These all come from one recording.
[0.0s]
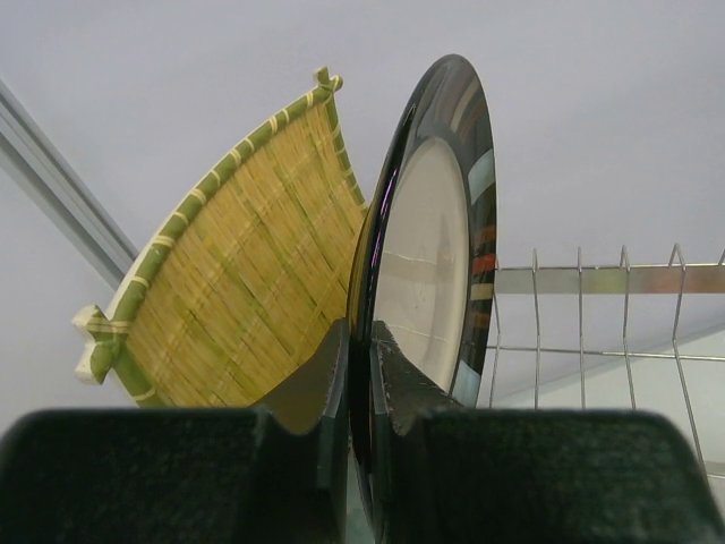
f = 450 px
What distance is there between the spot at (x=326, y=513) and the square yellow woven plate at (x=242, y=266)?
16.3 cm
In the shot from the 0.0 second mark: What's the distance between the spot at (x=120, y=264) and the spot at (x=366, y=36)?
30.2 cm
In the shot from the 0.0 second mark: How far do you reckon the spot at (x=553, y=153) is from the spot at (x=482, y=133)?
Looks like 23.6 cm.
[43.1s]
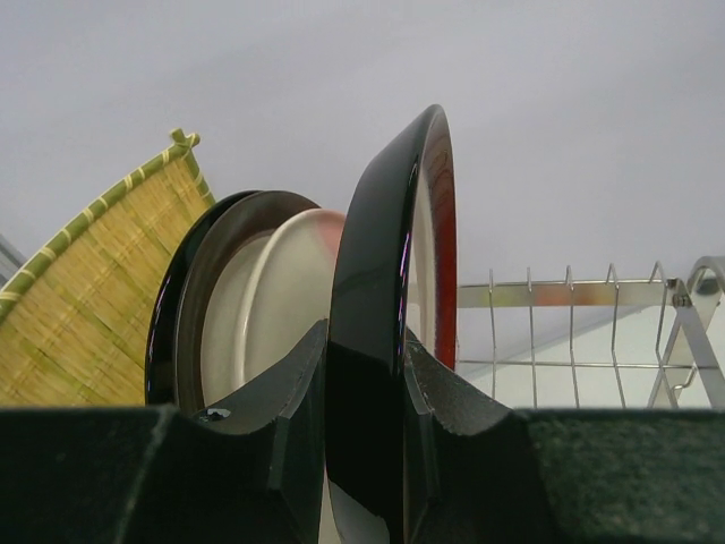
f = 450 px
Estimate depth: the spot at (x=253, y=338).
20.4 cm.
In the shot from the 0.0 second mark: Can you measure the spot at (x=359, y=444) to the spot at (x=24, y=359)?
approx 49.2 cm
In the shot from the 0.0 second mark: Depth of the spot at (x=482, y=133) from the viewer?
Somewhere near 24.8 cm.
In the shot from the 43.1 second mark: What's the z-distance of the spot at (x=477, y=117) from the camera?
About 47.5 cm.
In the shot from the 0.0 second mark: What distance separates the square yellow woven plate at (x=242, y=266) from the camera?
Looks like 21.6 cm.
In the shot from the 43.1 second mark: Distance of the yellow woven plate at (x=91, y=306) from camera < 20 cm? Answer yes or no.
No.
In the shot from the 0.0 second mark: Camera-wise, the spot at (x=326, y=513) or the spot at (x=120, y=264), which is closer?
the spot at (x=326, y=513)
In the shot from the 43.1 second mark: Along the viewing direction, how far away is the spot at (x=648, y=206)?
Somewhere near 62.1 cm.
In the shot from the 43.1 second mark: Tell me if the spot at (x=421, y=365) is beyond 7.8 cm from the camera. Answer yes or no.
Yes.
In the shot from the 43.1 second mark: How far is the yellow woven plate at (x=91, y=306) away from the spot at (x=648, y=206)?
That's roughly 67.8 cm.
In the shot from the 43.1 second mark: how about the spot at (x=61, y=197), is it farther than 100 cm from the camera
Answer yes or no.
No.
